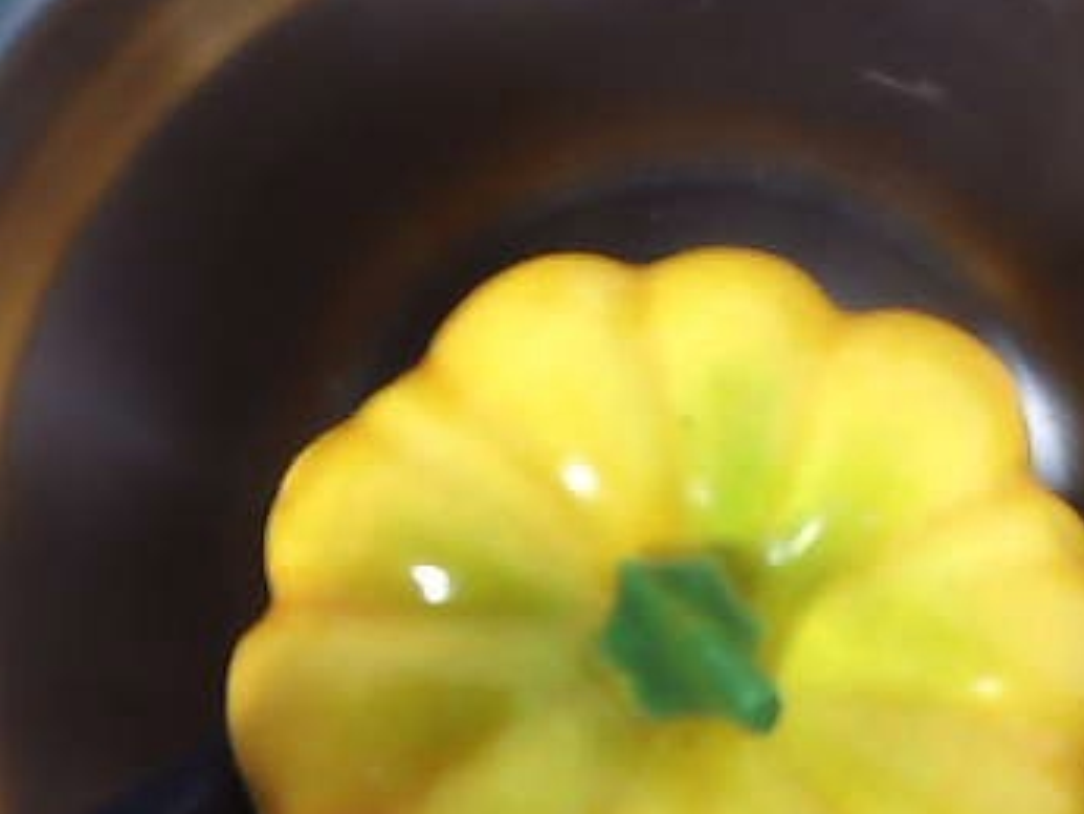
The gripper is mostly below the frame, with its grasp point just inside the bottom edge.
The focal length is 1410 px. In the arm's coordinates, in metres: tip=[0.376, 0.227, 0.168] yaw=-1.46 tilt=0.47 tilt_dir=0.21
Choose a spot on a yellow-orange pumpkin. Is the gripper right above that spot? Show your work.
Yellow-orange pumpkin: pixel (683, 693)
Going straight down, the gripper lands at: (686, 775)
Error right in the picture ~ 0.000 m
Error up in the picture ~ 0.009 m
Picture right, in the arm's axes = (cos(yaw), sin(yaw)) = (cos(-1.46), sin(-1.46)) = (0.111, -0.994)
Picture up, in the arm's axes = (-sin(yaw), cos(yaw)) = (0.994, 0.111)
Move = error right * picture right + error up * picture up = 0.000 * (0.111, -0.994) + 0.009 * (0.994, 0.111) = (0.009, 0.001) m
New position = tip + move = (0.376, 0.227) + (0.009, 0.001) = (0.385, 0.228) m
Length of the move = sqrt(0.009**2 + 0.001**2) = 0.009 m
Lined up (within 0.02 m)? 0.009 < 0.02, so yes
